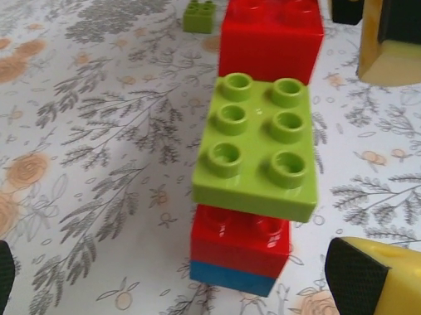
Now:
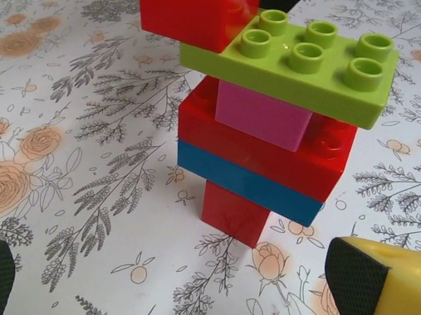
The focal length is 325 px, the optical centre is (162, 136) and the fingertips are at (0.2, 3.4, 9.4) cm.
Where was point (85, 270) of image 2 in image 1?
[71, 299]
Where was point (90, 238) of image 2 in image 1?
[76, 266]
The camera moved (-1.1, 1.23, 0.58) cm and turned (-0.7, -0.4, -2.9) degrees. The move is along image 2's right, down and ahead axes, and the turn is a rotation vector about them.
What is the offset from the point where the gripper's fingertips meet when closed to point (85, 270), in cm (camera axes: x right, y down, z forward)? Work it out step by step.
Same point in image 1: (71, 299)
Lens distortion: small
With the camera's turn undone = (71, 299) rotated by (0.7, 0.4, 2.9) degrees = (66, 289)
Parallax in x = 66 − 85 = -19 px
Pixels from centre = 66 − 162 = -96 px
Depth = (focal length × move right − pixels from centre × move ahead) / parallax = (325 × (-1.1) − (-96) × 0.58) / (-19) = (-357.5 − (-55.68)) / (-19) = -301.82 / (-19) = 15.9 cm
Right of the camera = (x − centre x) × depth / focal length = (85 − 162) × 15.9 / 325 = -3.8 cm
Down from the camera = (y − centre y) × depth / focal length = (270 − 136) × 15.9 / 325 = 6.6 cm
Offset = (right, down, depth) − fingertips = (-3.8, 6.6, 15.9) − (0.2, 3.4, 9.4) = (-4.0, 3.2, 6.5) cm
Between the fingers? no
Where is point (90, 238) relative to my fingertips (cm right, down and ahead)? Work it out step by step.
Same point in image 1: (76, 266)
Lens distortion: small
With the camera's turn undone = (76, 266) rotated by (0.7, 0.4, 2.9) degrees = (73, 257)
Parallax in y = 257 − 238 = 19 px
Pixels from centre = 257 − 136 = 121 px
Depth = (focal length × move down − pixels from centre × move ahead) / parallax = (325 × 1.23 − 121 × 0.58) / 19 = (399.75 − 70.18) / 19 = 329.57 / 19 = 17.3 cm
Right of the camera = (x − centre x) × depth / focal length = (90 − 162) × 17.3 / 325 = -3.8 cm
Down from the camera = (y − centre y) × depth / focal length = (238 − 136) × 17.3 / 325 = 5.4 cm
Offset = (right, down, depth) − fingertips = (-3.8, 5.4, 17.3) − (0.2, 3.4, 9.4) = (-4.0, 2.0, 7.9) cm
Between the fingers? no
